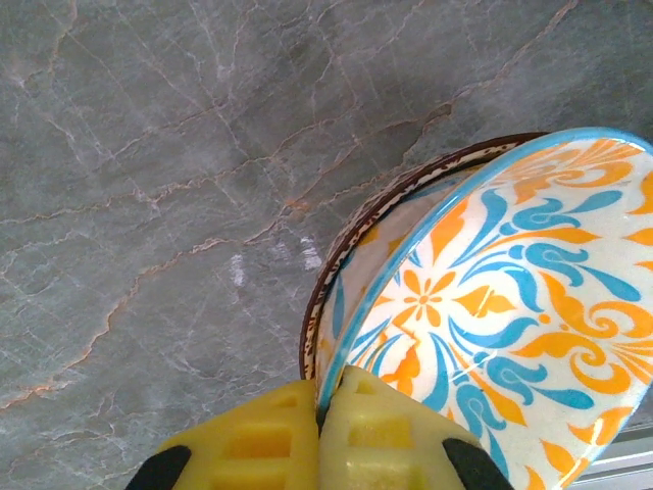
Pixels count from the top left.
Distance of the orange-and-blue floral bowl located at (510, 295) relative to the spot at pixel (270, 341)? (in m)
Just about 0.109 m.
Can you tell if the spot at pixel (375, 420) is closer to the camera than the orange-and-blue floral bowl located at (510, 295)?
Yes.
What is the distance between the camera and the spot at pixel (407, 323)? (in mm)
Looks like 139 mm.
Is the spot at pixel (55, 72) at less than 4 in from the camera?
No.
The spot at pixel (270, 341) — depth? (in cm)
Roughly 19.5 cm.
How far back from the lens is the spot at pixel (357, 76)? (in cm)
It's roughly 14.3 cm from the lens.
